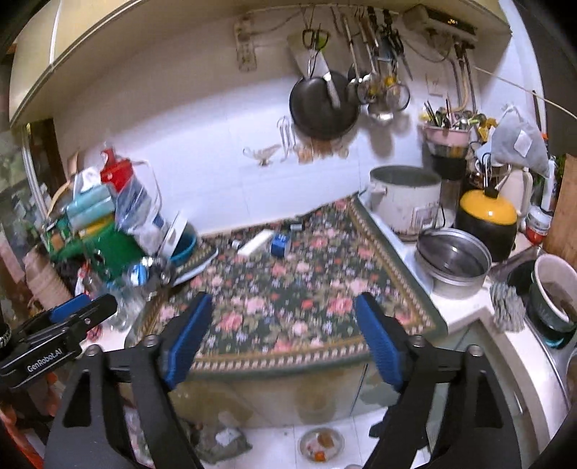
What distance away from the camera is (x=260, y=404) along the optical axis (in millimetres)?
531

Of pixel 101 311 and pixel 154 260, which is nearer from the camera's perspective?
pixel 101 311

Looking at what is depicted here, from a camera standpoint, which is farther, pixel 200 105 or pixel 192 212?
pixel 192 212

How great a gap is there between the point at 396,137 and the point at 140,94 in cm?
97.9

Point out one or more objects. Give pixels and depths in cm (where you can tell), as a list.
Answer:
- white box [255, 242]: 77.3 cm
- black pan [321, 105]: 57.5 cm
- yellow-lidded pot [487, 224]
- blue carton [280, 244]: 65.9 cm

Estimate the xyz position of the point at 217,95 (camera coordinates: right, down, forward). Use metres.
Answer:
(-0.213, -0.477, 0.607)

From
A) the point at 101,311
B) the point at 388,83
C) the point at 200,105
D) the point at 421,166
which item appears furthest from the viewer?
the point at 421,166

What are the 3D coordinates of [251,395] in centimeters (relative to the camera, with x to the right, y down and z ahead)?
(-8.0, 42.0, 48.2)

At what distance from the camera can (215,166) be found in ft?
2.405

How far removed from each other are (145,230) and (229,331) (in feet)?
1.459

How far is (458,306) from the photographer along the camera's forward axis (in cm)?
37.6

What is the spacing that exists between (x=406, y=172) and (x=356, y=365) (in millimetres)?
595

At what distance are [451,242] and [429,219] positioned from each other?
103 millimetres

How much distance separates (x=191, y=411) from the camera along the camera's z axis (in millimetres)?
625

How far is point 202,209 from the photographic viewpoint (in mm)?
812

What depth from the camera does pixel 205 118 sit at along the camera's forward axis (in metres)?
0.645

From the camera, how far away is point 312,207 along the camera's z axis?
832 millimetres

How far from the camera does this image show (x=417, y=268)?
50.2 centimetres
